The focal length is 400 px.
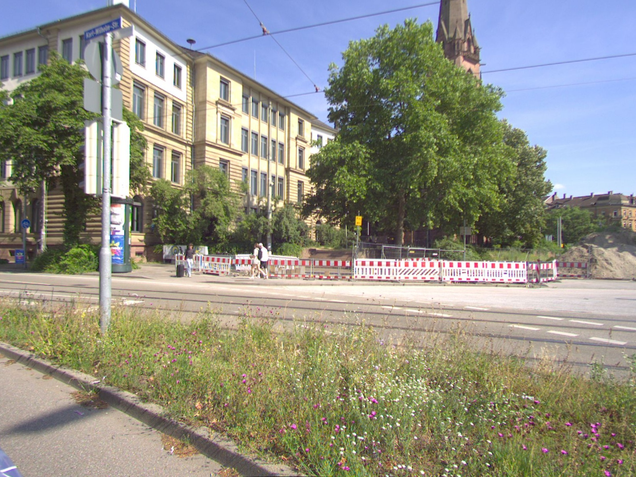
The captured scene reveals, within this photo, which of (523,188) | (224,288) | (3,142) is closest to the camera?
(224,288)

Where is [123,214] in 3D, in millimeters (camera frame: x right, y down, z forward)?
(-11476, -1343, 22615)

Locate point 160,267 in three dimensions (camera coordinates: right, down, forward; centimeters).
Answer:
(-1162, 210, 2851)

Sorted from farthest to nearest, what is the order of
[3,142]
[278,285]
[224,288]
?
[3,142], [278,285], [224,288]

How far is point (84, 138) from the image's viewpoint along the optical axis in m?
5.60

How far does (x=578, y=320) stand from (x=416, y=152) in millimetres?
24167

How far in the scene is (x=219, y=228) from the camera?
2979 centimetres

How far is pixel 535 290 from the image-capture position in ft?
57.3

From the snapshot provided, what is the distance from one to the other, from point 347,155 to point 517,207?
87.5 feet

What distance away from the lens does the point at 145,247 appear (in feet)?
105

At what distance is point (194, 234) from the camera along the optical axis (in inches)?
1234

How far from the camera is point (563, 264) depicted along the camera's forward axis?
2623cm

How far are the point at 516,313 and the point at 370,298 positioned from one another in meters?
4.23

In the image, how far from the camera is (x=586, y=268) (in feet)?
82.8

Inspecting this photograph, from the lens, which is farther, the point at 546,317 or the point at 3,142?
the point at 3,142

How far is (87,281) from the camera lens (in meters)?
18.1

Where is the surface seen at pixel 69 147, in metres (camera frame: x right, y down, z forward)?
(-13.08, -4.66, 19.98)

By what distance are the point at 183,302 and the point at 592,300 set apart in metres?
12.6

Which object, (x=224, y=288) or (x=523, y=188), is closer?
(x=224, y=288)

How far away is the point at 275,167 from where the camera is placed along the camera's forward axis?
48677mm

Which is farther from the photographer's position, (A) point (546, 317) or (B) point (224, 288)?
(B) point (224, 288)

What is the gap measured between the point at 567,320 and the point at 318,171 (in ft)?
83.7

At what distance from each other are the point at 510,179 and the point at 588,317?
35.3 metres
